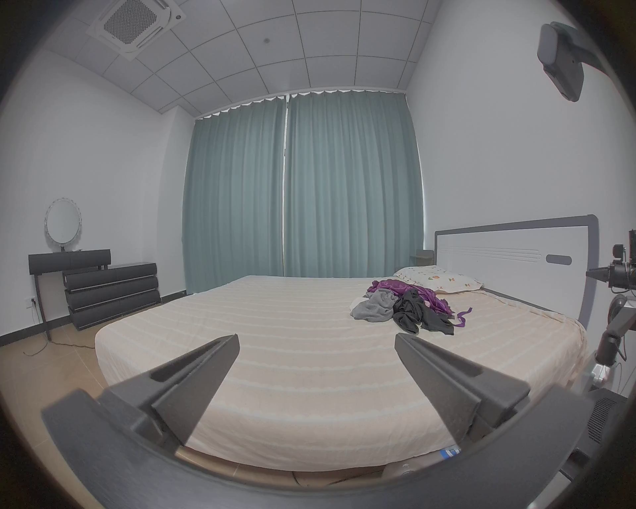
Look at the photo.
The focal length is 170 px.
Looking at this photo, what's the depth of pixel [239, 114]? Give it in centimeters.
199.0
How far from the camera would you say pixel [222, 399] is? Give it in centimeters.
27.6
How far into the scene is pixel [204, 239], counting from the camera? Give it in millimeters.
2129
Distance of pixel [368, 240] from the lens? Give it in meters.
1.919
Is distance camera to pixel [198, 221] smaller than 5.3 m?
yes
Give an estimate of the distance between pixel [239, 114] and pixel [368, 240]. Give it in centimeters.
260.9
